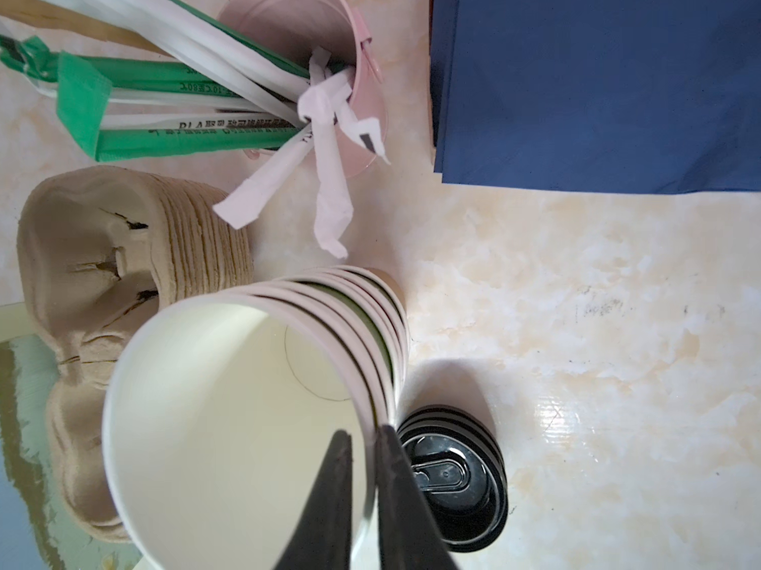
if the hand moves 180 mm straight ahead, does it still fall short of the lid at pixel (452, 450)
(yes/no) No
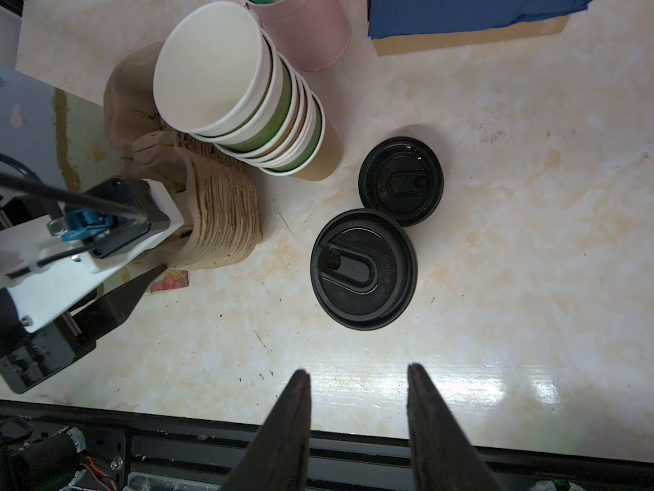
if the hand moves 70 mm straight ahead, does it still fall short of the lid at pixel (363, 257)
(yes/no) Yes
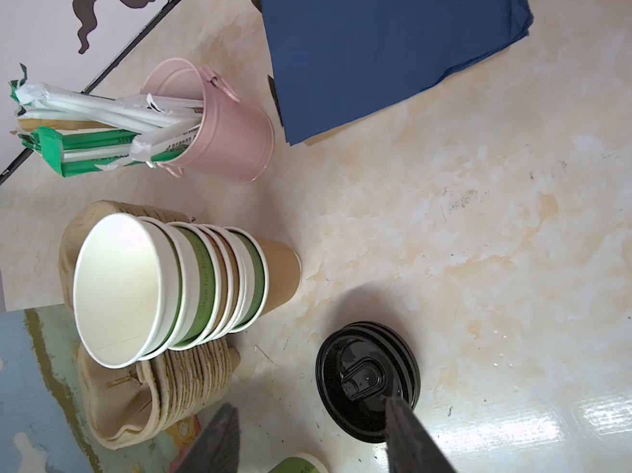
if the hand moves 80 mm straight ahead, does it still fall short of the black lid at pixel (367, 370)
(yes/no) Yes
